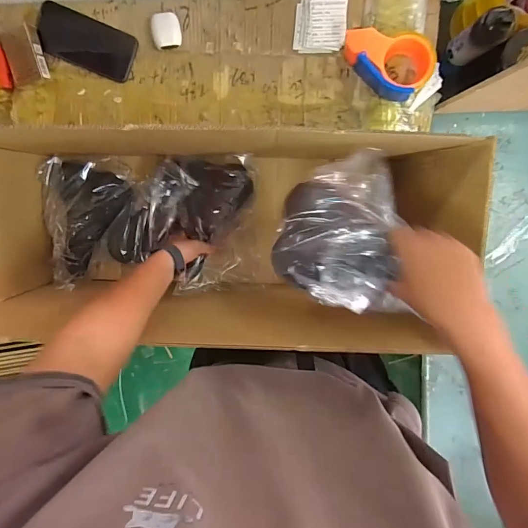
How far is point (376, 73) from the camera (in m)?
0.552
